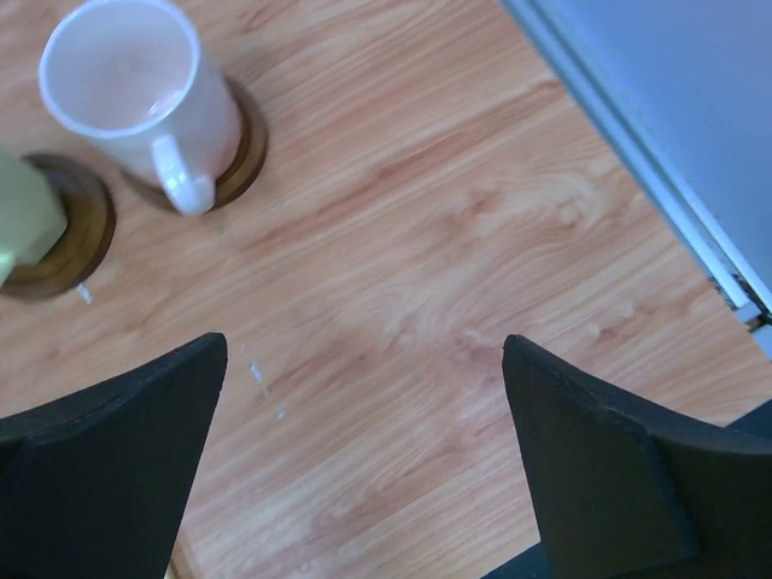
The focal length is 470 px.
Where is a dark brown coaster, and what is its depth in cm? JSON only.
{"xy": [79, 250], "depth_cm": 32.4}
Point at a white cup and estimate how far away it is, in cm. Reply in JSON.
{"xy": [127, 79], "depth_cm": 29.4}
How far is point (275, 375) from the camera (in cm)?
31.1
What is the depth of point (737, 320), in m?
0.305
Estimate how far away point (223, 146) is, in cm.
30.5
